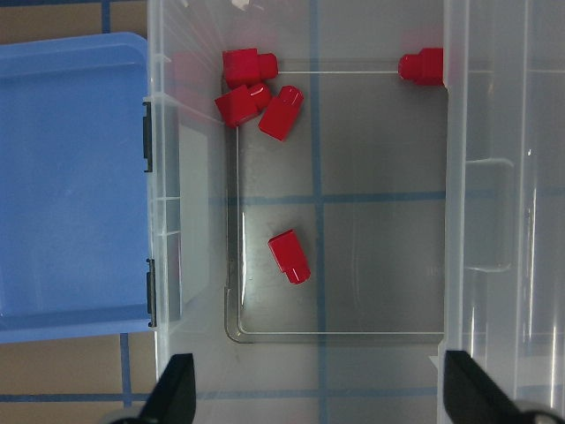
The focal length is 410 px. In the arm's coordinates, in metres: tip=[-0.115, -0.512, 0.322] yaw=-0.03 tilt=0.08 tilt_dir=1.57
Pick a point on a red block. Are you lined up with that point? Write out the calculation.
Red block: pixel (291, 260)
Spot straight below the gripper: (299, 259)
Error right in the picture ≈ -0.008 m
Error up in the picture ≈ -0.001 m
Picture right, in the arm's axes = (cos(yaw), sin(yaw)) = (cos(-0.03), sin(-0.03)) = (1.000, -0.030)
Picture up, in the arm's axes = (-sin(yaw), cos(yaw)) = (0.030, 1.000)
Move = error right × picture right + error up × picture up = -0.008 × (1.000, -0.030) + (-0.001) × (0.030, 1.000) = (-0.008, -0.001) m
Goal = tip + move = (-0.115, -0.512) + (-0.008, -0.001) = (-0.123, -0.513) m
Distance to move = √((-0.008)² + (-0.001)²) = 0.008 m
Lined up (within 0.02 m)? 0.008 < 0.02, so yes
